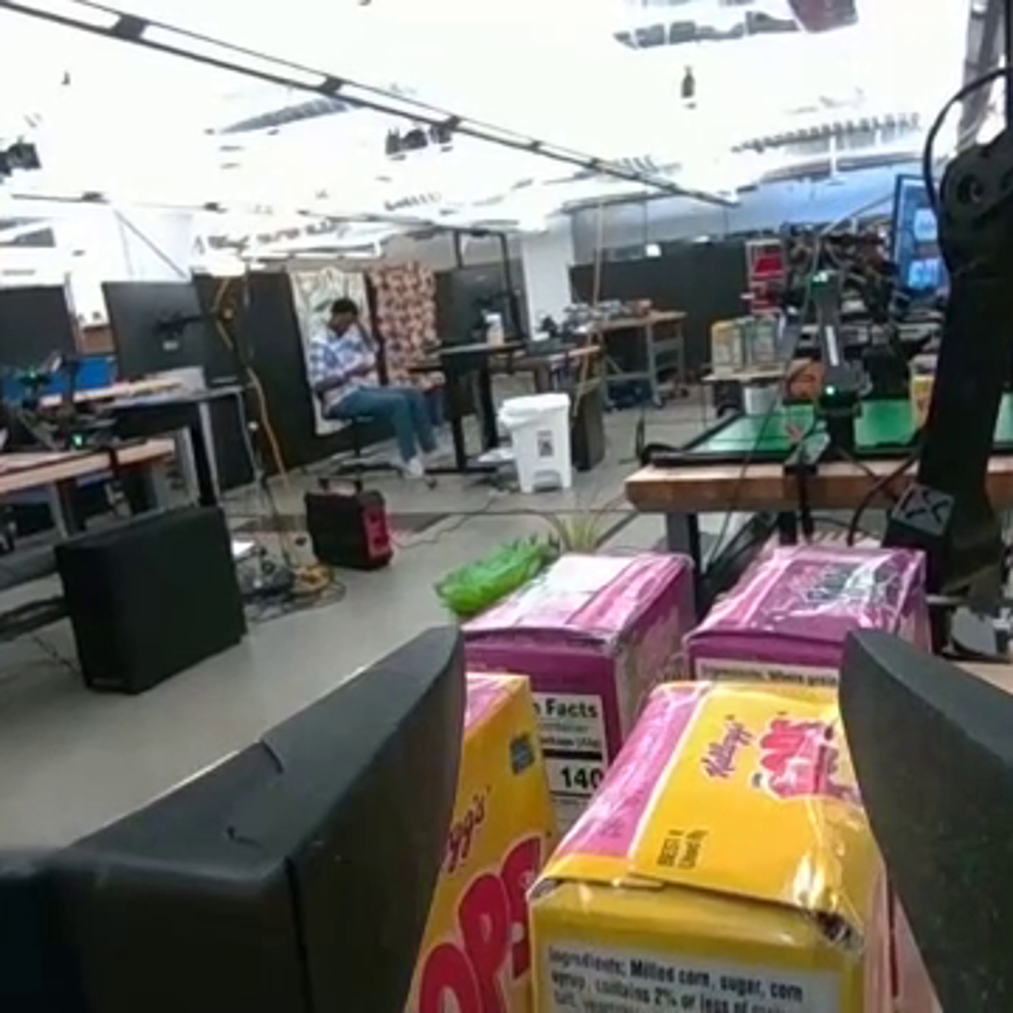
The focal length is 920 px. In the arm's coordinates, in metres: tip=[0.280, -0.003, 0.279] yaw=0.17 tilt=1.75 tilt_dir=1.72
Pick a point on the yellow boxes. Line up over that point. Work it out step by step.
Yellow boxes: pixel (733, 842)
Spot straight below the gripper: (684, 891)
Offset right in the image ≈ 0.007 m
Offset up in the image ≈ 0.008 m
Image right, in the arm's axes = (cos(yaw), sin(yaw)) = (cos(0.17), sin(0.17)) = (0.986, 0.169)
Image up, in the arm's axes = (-sin(yaw), cos(yaw)) = (-0.169, 0.986)
Move = offset right × image right + offset up × image up = 0.007 × (0.986, 0.169) + 0.008 × (-0.169, 0.986) = (0.006, 0.009) m
New position = tip + move = (0.280, -0.003) + (0.006, 0.009) = (0.286, 0.006) m
Length of the move = √(0.006² + 0.009²) = 0.011 m
Lined up before moving (within 0.02 m)? 0.011 < 0.02, so yes
